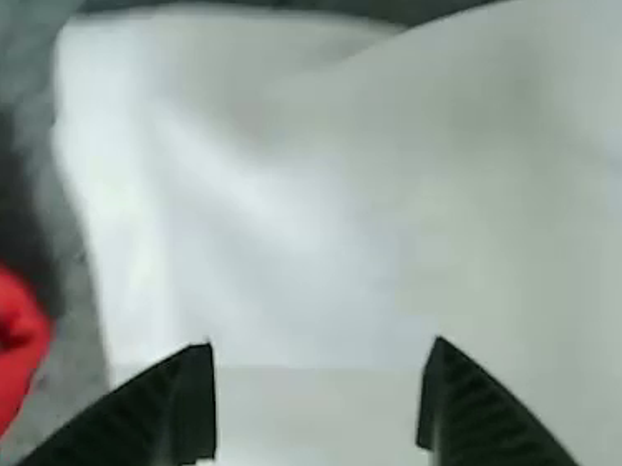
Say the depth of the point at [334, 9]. 16.9 centimeters.
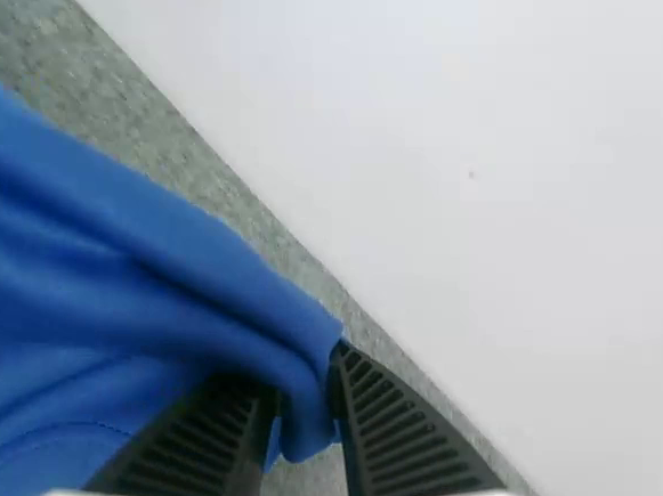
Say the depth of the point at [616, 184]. 27.7 centimeters.
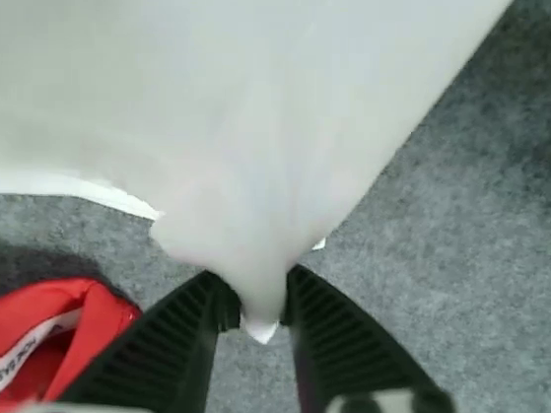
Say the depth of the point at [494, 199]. 18.5 centimeters.
